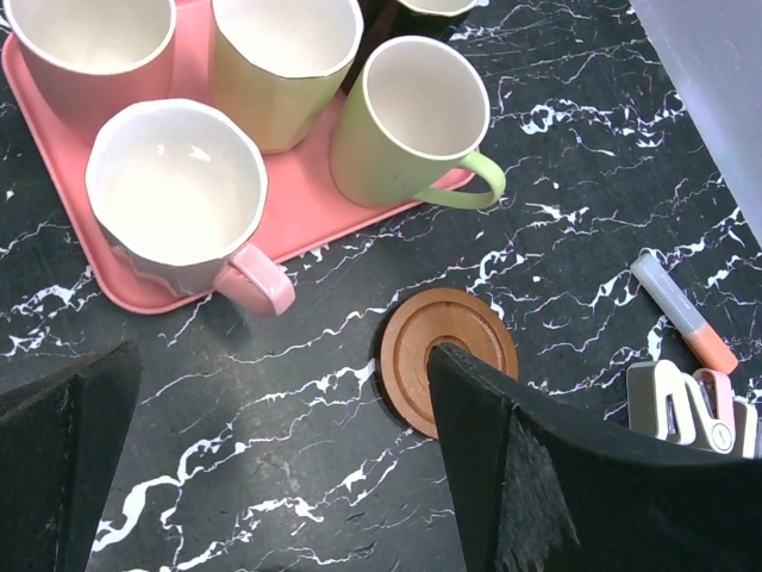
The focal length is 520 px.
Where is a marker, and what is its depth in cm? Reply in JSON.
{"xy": [709, 346], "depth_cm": 42.4}
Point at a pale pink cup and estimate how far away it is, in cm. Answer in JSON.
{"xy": [175, 167], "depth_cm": 27.0}
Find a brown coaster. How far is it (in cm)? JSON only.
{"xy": [442, 316], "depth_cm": 37.8}
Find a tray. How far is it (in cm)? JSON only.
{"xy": [312, 217], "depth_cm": 37.5}
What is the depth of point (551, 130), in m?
0.457
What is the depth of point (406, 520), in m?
0.346
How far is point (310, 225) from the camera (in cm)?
37.3
